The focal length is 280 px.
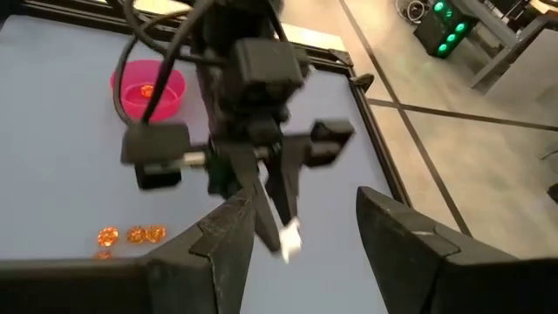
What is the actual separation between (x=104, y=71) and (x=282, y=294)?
480mm

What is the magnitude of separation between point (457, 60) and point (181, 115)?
3.650m

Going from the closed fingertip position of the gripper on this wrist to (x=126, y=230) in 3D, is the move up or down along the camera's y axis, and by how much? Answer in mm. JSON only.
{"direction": "down", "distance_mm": 75}

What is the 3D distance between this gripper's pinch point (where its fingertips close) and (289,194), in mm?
91

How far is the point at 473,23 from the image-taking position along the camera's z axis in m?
2.852

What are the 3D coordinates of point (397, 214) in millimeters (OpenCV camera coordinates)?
(34, 16, 80)

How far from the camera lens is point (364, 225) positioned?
0.098 metres

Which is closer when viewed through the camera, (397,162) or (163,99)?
(163,99)

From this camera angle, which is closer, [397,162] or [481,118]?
[397,162]

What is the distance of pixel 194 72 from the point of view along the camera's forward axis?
1.886 ft

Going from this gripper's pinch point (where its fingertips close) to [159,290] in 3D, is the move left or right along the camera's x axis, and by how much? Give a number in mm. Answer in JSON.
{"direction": "left", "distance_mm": 27}

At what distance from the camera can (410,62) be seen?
9.358 feet

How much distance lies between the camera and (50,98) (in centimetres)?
44.4

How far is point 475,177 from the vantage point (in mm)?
2062

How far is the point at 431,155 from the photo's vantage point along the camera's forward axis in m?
2.057

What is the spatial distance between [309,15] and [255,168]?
299.1cm

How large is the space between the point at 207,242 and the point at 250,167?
5.67 inches

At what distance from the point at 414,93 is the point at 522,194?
1126 mm

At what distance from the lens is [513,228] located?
1865mm

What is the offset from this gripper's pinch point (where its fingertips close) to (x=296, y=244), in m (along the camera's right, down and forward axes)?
(0.002, 0.039, 0.080)

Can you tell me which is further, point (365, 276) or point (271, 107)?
point (365, 276)

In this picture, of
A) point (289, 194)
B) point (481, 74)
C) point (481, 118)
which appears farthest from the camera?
point (481, 74)

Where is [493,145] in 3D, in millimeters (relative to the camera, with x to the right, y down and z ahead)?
(1844, -108, 2399)

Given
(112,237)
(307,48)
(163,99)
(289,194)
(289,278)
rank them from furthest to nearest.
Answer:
(307,48)
(163,99)
(289,278)
(112,237)
(289,194)

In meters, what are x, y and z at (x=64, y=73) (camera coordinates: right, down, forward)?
(-0.363, -0.143, 0.479)

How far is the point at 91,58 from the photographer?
516 mm

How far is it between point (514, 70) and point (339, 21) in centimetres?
176.4
